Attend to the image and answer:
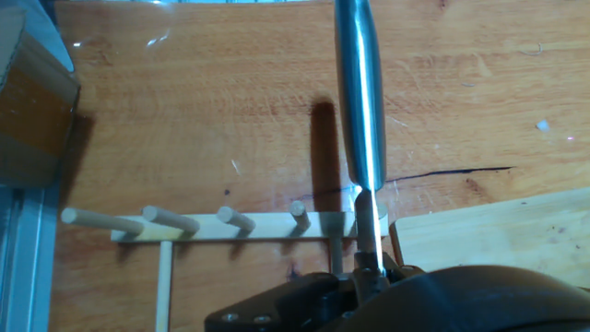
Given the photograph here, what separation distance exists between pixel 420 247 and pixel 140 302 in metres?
0.22

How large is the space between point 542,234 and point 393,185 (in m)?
0.11

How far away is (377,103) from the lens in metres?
0.19

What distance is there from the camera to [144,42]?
37.9 centimetres

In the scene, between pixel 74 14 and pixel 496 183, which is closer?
pixel 496 183

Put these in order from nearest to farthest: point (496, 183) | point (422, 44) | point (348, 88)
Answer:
1. point (348, 88)
2. point (496, 183)
3. point (422, 44)

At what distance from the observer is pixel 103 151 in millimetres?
356

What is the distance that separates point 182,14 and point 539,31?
32.1 centimetres

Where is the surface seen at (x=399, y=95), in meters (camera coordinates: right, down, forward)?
(0.085, -0.063, 0.361)

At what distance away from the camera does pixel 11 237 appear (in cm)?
34.2

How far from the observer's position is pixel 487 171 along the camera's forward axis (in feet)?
1.12

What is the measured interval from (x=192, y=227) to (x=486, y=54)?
0.944 ft

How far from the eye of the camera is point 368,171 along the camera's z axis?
18.5 centimetres

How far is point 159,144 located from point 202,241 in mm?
92

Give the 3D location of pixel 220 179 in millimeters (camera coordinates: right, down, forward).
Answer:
(-67, 10, 348)

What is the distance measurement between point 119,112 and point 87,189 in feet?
0.23

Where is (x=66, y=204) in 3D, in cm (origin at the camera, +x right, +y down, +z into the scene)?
(-19.4, 3.0, 34.7)

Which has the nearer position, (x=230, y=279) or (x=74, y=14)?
(x=230, y=279)

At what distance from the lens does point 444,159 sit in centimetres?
34.6

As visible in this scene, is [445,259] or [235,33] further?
[235,33]

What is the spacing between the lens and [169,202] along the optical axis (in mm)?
344

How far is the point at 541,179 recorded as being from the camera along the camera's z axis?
34.0 cm

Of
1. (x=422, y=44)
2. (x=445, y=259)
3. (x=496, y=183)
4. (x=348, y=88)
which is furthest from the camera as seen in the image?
(x=422, y=44)
